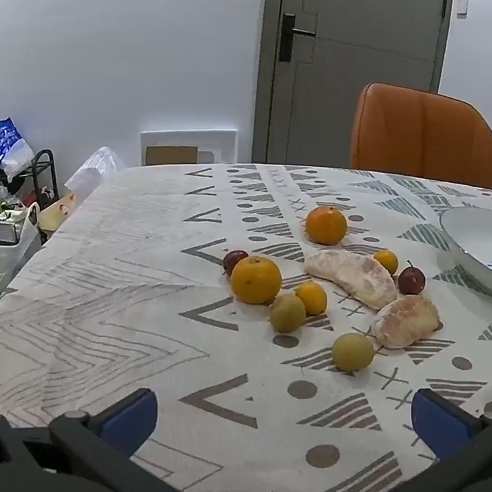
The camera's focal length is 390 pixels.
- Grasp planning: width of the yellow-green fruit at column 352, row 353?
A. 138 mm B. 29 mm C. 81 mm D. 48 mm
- B
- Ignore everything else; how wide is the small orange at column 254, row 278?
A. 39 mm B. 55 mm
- A
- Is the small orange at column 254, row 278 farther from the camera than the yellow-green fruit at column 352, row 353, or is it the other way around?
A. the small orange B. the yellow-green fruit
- A
